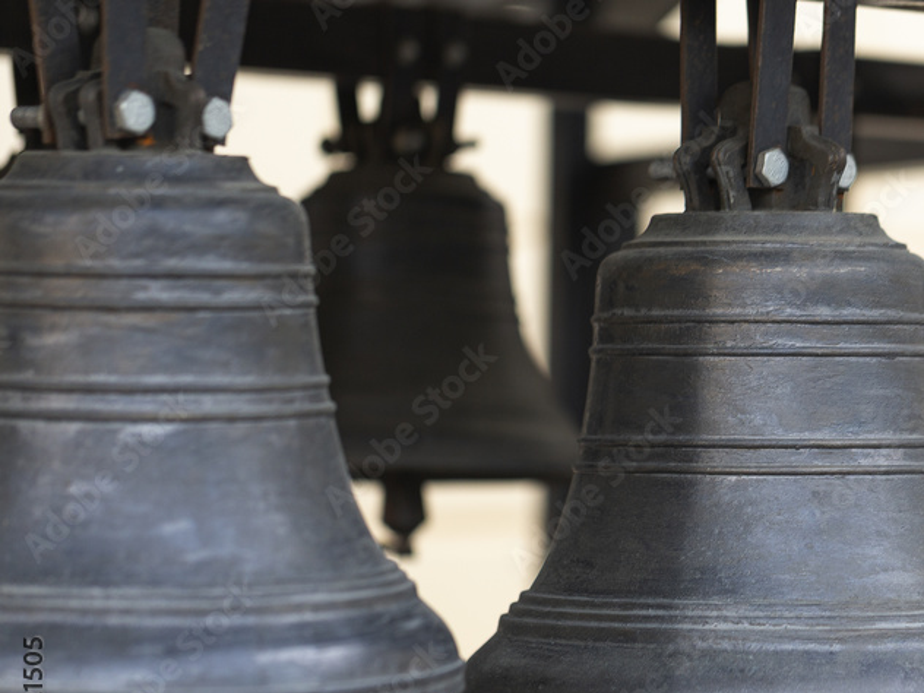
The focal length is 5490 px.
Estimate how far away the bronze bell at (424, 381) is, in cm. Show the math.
Edges: (370, 162), (471, 479)
Physical span: about 20.8 cm
Span in the image = sqrt((471 - 370)^2 + (479 - 162)^2) = 333 px
Depth = focal length * physical span / span in the image = 5490 * 20.8 / 333 = 342.9 cm
